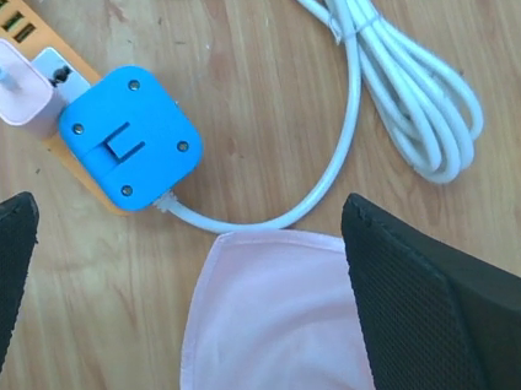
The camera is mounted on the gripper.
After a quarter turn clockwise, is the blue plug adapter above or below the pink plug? below
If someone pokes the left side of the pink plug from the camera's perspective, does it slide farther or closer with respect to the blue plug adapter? closer
